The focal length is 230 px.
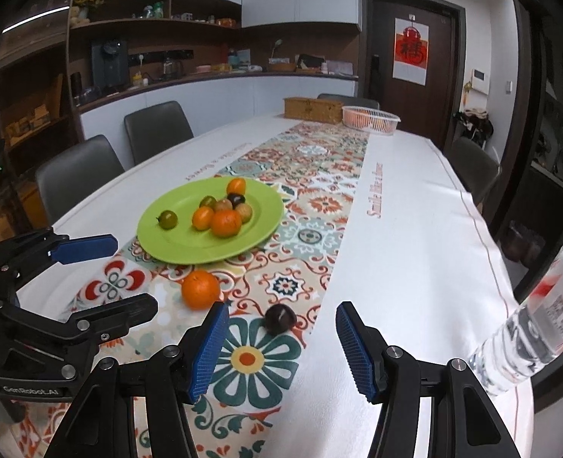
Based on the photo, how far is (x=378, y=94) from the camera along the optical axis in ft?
6.167

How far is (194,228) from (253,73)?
2001 millimetres

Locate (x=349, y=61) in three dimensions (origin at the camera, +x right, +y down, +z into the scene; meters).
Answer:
(0.604, -1.516, 1.644)

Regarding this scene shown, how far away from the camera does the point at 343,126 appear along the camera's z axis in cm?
90.9

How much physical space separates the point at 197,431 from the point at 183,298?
0.128 m

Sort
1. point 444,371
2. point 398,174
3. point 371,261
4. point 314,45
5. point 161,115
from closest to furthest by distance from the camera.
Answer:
point 444,371, point 371,261, point 398,174, point 161,115, point 314,45

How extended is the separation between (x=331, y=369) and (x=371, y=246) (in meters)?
0.180

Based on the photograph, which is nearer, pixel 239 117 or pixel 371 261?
pixel 371 261

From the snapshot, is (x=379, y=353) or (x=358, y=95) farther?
(x=358, y=95)

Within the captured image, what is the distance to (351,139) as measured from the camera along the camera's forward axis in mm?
728

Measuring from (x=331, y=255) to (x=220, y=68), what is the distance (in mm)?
2207

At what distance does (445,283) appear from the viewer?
242 millimetres

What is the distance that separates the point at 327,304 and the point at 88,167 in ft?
3.226

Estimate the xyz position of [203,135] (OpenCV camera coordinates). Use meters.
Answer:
(-0.288, -0.353, 0.796)

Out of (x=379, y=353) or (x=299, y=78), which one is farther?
(x=299, y=78)

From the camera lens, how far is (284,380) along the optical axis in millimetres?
164

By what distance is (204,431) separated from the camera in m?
0.123

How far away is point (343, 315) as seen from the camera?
10.8cm

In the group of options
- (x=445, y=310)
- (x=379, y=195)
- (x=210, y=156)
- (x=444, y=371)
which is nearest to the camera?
(x=444, y=371)

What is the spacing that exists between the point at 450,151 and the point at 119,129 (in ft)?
4.654

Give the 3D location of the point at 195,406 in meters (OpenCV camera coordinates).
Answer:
(-0.071, 0.142, 0.140)

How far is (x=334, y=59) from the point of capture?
1682 mm

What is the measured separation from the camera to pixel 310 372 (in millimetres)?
169
